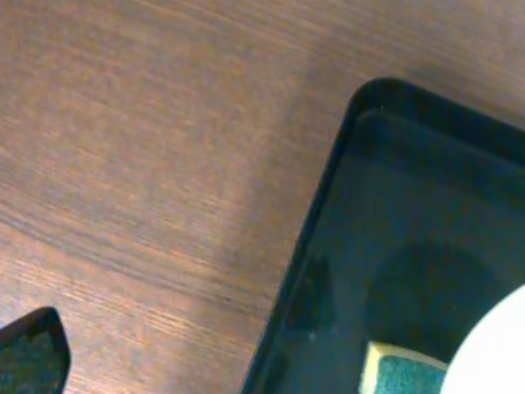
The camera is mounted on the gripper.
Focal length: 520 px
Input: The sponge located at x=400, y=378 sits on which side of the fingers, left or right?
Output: right
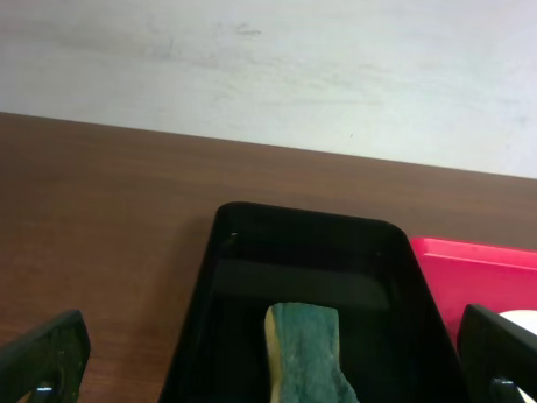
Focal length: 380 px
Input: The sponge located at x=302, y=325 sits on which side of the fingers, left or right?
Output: right
